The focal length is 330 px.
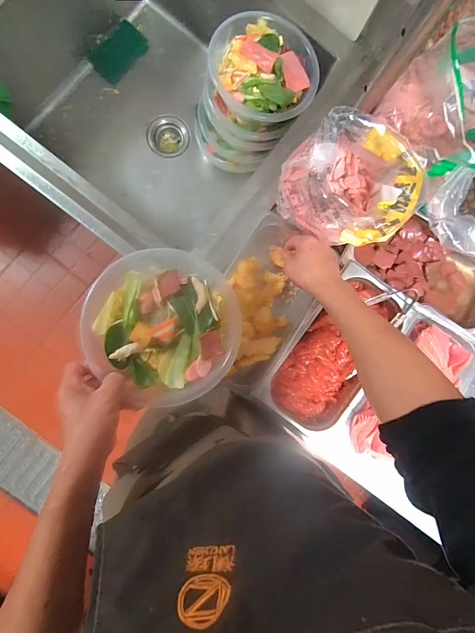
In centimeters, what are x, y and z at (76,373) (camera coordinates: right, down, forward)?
(-21.4, 7.6, 43.6)

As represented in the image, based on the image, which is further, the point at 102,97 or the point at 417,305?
the point at 102,97

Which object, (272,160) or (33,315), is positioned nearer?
(272,160)

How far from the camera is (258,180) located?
0.647 meters

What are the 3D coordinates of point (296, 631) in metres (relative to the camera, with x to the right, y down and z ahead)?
(0.035, 0.186, 0.194)

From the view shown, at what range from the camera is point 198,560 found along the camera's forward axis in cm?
24.1

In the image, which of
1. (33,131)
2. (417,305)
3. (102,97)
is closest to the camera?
(417,305)

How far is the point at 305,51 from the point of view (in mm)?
675

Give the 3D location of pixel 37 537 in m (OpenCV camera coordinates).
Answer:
(-0.211, 0.234, 0.347)

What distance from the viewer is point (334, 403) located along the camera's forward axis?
642 mm

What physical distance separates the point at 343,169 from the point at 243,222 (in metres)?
0.208

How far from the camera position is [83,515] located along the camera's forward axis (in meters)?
0.375

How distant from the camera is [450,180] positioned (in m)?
0.538

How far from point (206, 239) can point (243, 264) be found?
0.460ft

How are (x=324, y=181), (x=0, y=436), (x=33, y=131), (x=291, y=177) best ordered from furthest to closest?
(x=0, y=436) → (x=33, y=131) → (x=291, y=177) → (x=324, y=181)

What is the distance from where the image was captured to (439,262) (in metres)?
0.666

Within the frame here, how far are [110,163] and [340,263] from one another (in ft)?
2.527

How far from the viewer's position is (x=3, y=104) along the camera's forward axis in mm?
685

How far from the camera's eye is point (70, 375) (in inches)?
16.88

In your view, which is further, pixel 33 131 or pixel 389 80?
pixel 33 131

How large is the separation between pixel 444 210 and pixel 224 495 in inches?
22.20

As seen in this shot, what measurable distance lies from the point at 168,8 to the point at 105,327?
3.139 feet

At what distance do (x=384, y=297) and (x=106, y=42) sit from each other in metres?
0.950
